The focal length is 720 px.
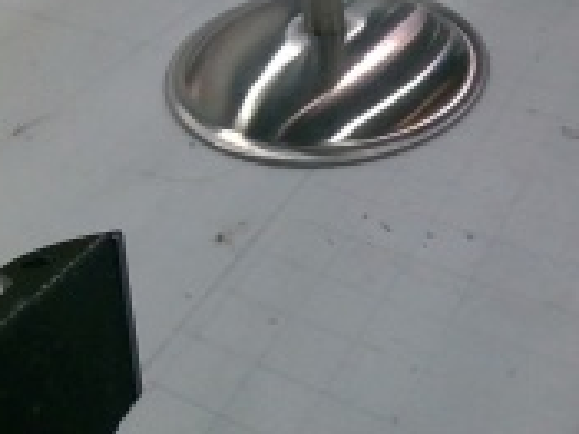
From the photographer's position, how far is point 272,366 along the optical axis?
0.223 metres

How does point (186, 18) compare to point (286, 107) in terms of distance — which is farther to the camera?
point (186, 18)

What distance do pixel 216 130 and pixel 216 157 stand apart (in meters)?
0.013

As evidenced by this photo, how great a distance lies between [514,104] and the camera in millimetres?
301

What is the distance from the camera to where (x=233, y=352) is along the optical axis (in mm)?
229

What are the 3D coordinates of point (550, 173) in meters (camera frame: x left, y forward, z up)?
(-0.101, 0.267, 0.017)

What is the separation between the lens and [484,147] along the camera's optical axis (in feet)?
0.929

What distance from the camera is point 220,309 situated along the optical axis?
0.793 feet

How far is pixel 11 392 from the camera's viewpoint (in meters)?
0.072

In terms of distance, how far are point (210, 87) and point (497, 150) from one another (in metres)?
0.130

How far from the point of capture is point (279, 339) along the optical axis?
0.229 meters

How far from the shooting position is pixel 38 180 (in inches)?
11.91

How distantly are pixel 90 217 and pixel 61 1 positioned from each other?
18.2 cm

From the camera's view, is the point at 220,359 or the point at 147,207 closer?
the point at 220,359

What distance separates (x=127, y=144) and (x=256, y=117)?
0.055m

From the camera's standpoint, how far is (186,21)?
383 millimetres

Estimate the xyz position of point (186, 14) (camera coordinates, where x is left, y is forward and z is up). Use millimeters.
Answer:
(52, 389, 105)

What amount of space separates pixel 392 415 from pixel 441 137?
12.9cm

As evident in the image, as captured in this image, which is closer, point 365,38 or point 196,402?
point 196,402

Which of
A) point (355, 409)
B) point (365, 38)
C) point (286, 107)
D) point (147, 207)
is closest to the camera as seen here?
point (355, 409)

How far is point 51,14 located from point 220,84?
129 millimetres

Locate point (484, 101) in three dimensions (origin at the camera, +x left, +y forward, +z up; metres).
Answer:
(-0.086, 0.306, 0.051)

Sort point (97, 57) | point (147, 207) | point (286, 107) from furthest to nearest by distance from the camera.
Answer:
point (97, 57)
point (286, 107)
point (147, 207)
